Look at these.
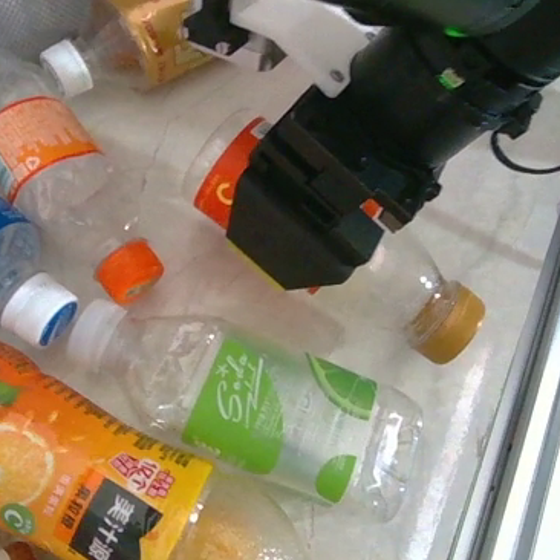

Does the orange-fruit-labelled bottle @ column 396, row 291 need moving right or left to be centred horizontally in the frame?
left
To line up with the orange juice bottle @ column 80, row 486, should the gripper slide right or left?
left
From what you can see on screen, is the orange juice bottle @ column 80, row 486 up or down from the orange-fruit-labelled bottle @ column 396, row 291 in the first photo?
down
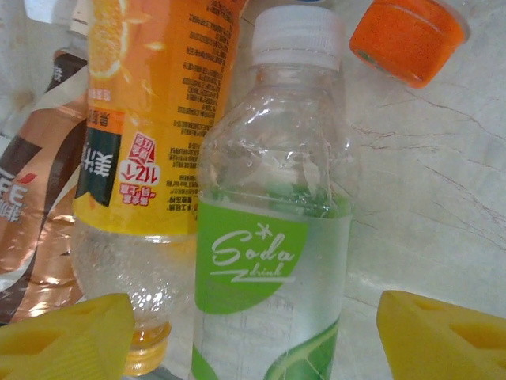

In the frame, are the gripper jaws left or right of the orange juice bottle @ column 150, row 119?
right
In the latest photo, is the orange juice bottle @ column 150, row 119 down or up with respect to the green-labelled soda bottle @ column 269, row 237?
up
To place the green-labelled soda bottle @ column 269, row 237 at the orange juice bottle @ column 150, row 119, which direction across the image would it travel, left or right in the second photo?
left
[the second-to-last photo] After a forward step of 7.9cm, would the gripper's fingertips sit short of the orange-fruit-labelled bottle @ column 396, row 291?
yep
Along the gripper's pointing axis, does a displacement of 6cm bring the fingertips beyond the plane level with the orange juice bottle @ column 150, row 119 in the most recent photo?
yep
